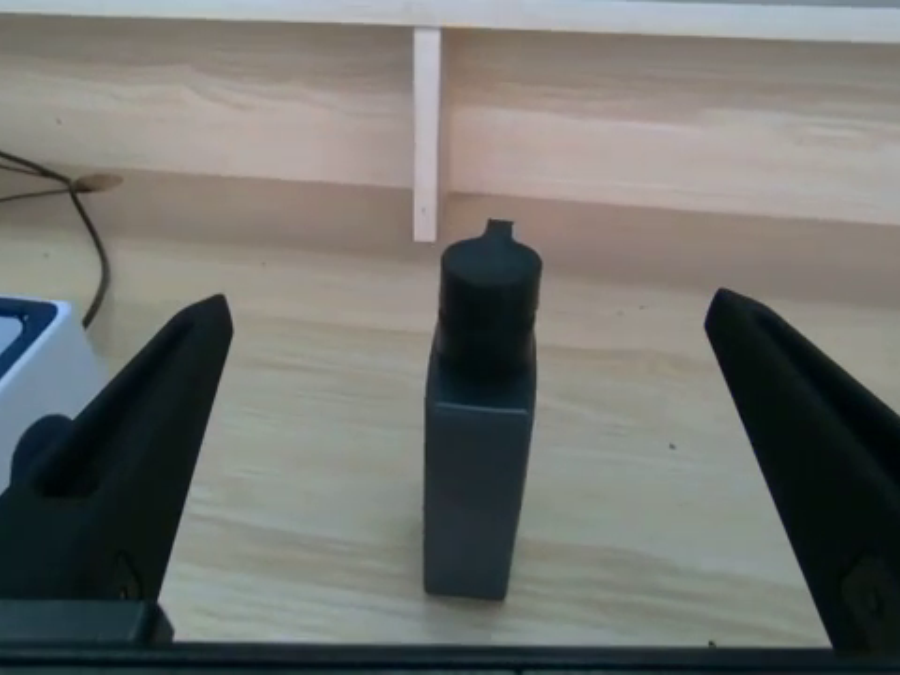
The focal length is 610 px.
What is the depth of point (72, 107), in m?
0.594
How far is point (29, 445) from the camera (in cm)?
27.0
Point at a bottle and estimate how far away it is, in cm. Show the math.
Pixel: (480, 469)
Edge pixels: (424, 404), (533, 413)
Size in the image = sqrt((533 - 424)^2 + (413 - 404)^2) = 109 px
Actual size: about 3.3 cm
Depth = focal length * actual size / size in the image = 610 * 3.3 / 109 = 18.5 cm
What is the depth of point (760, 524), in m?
0.279
